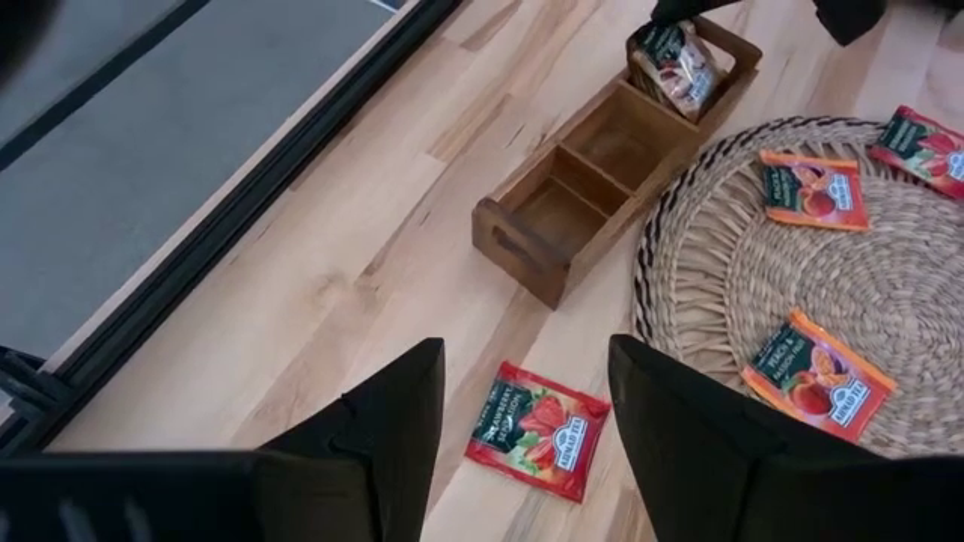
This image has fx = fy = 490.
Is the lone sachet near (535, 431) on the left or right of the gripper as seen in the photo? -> It's right for the lone sachet near (535, 431).
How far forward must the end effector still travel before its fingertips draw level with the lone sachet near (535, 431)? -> Looks like 15.7cm.
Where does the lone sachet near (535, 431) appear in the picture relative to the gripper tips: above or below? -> In the picture, the lone sachet near (535, 431) is below the gripper tips.
